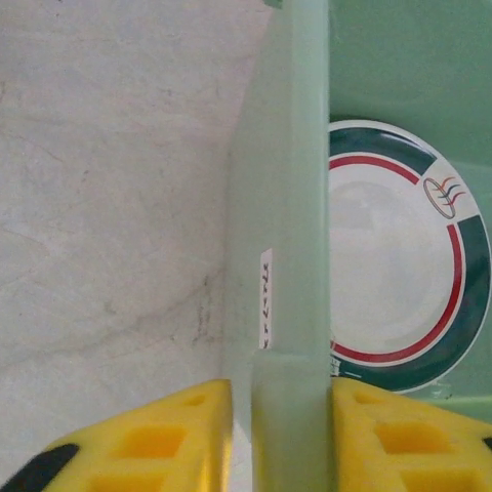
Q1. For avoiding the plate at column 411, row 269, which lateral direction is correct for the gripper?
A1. Left.

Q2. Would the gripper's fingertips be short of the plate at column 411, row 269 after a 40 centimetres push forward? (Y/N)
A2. N.

